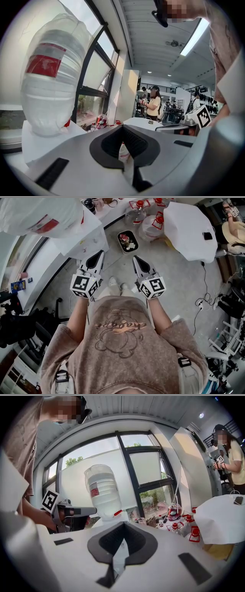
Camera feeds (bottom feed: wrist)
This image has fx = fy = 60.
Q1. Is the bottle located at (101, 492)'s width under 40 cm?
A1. yes

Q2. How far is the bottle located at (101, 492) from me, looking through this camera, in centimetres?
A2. 40

